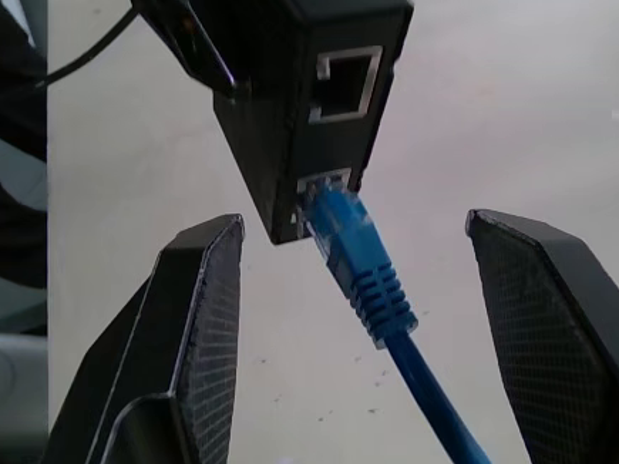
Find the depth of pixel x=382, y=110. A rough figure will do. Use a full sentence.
Looking through the camera, pixel x=382, y=110 is about 4 in away.
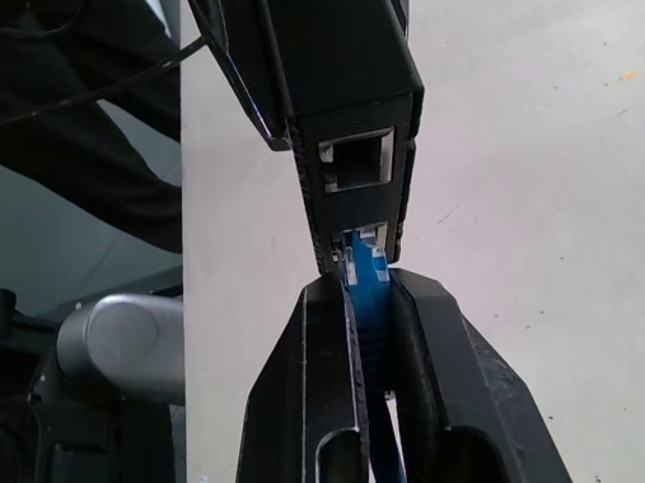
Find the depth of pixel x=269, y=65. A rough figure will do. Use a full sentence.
Looking through the camera, pixel x=269, y=65 is about 3 in away.
